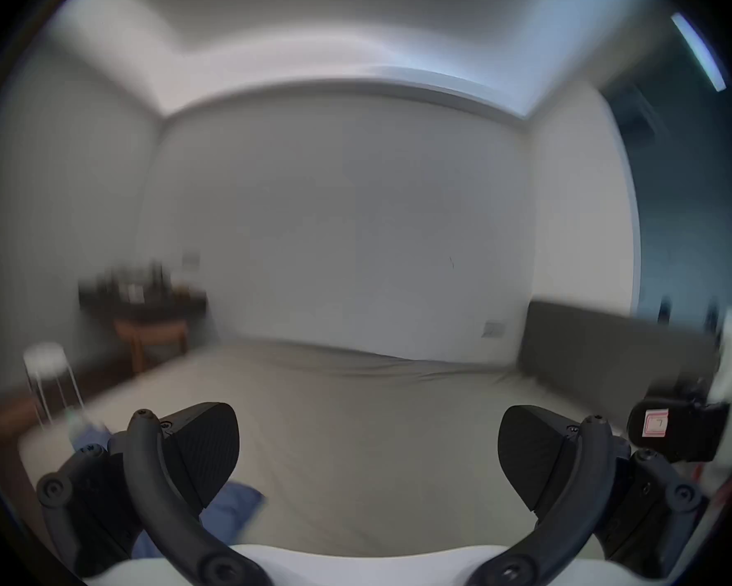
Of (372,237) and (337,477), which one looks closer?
(337,477)

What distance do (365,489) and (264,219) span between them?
146.7cm

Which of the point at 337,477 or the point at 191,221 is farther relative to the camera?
the point at 191,221

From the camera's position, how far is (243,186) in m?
1.328

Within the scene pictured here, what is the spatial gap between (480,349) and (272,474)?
1521mm

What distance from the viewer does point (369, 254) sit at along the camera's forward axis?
141.5 centimetres

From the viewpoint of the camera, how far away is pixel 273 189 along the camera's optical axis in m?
1.342

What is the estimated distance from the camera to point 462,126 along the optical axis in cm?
135.6

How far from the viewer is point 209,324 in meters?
1.416

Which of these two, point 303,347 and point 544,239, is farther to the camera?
point 544,239

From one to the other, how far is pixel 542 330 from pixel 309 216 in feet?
5.380

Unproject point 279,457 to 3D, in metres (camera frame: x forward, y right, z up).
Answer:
(0.466, -0.217, -0.408)

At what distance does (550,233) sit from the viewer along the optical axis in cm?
132.5

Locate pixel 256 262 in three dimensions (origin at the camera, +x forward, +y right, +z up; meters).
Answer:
(1.387, -0.697, 0.192)

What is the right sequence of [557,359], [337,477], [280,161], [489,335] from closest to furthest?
[337,477] < [557,359] < [280,161] < [489,335]

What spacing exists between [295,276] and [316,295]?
18.0 centimetres

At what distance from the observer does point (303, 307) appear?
1.429 meters

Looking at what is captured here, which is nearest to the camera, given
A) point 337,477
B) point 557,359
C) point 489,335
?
point 337,477

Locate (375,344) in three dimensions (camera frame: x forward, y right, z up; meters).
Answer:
(1.473, 0.063, -0.327)

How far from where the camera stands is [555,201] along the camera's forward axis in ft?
4.198

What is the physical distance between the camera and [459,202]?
1.411 metres

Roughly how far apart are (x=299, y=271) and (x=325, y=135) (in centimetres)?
92.8

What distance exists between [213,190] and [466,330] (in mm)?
2012
